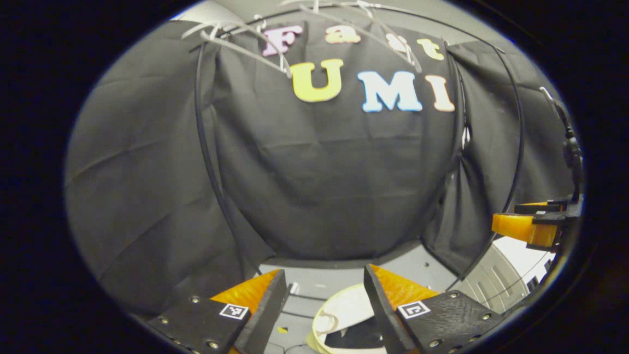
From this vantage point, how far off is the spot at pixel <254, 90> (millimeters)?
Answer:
878
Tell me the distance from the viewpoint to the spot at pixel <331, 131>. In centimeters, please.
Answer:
93.2
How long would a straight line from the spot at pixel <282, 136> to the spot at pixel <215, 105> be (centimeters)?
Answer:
50.3
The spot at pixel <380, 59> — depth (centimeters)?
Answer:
78.5
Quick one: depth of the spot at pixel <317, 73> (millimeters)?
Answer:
849
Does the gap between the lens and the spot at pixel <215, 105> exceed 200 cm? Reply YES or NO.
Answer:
NO.
